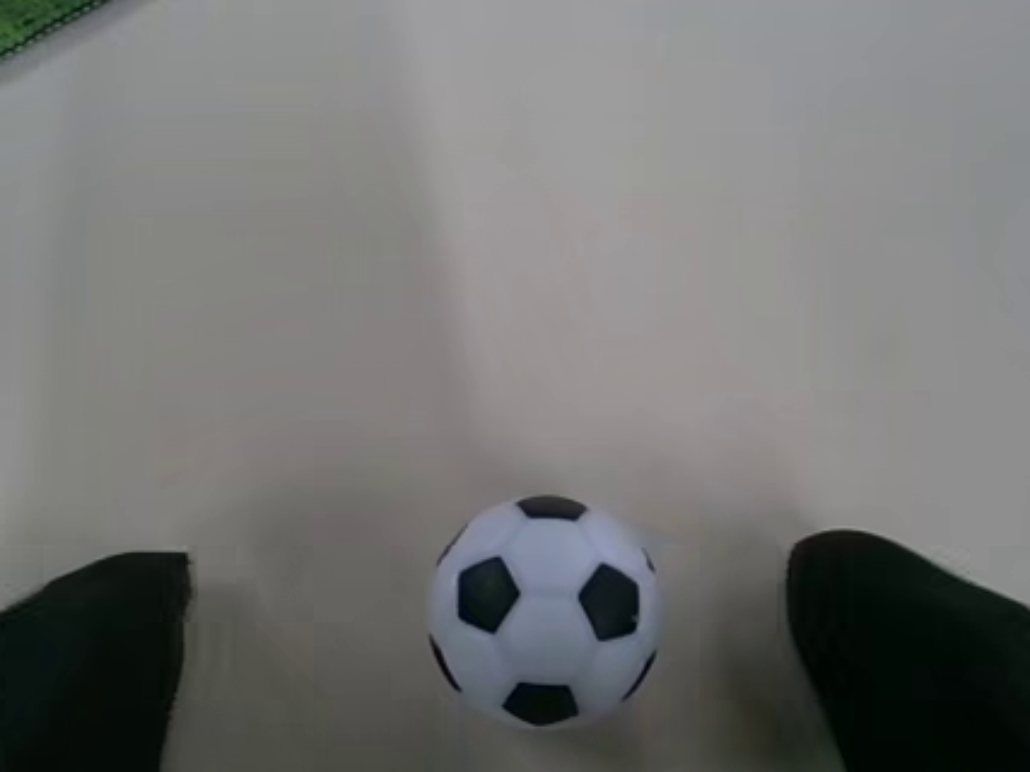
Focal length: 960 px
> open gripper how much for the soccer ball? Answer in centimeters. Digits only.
2.1
